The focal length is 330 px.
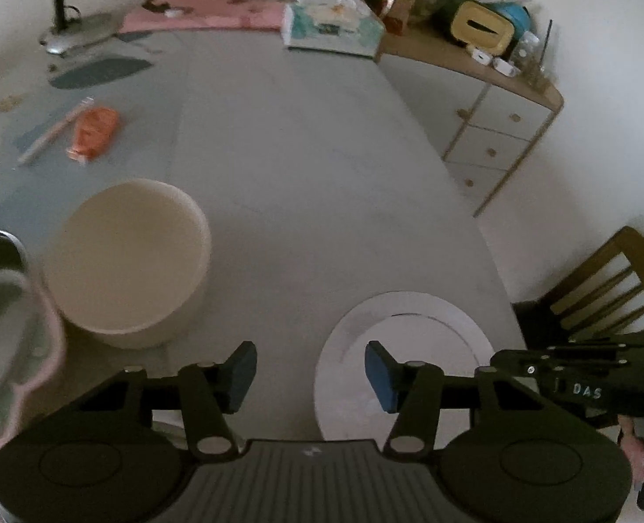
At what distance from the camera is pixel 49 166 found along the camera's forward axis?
0.251m

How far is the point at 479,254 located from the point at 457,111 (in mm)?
526

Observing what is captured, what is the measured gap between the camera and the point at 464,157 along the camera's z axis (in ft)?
2.710

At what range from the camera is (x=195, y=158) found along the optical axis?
0.963 feet

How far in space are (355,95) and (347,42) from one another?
148mm

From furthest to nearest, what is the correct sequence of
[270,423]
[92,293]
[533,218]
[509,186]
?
1. [509,186]
2. [533,218]
3. [270,423]
4. [92,293]

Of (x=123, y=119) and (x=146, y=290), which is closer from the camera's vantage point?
(x=146, y=290)

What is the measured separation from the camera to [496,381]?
8.3 cm

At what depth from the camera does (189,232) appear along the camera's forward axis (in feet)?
0.629

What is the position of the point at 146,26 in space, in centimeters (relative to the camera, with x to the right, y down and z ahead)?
(-33.3, -46.1, 44.6)

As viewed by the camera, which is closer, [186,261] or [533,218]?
[186,261]

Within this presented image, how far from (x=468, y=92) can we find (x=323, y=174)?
545 mm

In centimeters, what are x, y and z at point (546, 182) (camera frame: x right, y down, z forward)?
(67.1, -23.9, 79.7)

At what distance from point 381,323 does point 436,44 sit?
0.723m

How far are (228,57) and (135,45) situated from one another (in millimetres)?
193

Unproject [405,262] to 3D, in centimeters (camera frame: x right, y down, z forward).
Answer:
(7.4, 0.1, 28.4)

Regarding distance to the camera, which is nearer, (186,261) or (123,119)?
(186,261)

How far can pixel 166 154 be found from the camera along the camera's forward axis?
0.949 feet

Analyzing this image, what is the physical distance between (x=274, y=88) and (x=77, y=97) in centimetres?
28.1

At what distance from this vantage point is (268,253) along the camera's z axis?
25.7 cm

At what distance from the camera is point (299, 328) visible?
23.1 cm

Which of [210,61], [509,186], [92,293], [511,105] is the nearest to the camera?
[92,293]

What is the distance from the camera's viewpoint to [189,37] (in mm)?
445
